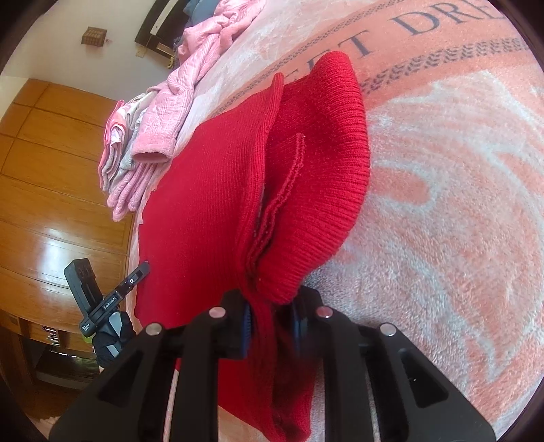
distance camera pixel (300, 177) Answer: 96 millimeters
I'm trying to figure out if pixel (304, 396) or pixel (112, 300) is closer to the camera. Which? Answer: pixel (304, 396)
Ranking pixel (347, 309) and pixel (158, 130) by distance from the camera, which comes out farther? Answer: pixel (158, 130)
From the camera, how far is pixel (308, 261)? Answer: 83 millimeters
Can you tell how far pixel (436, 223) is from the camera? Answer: 60 millimeters
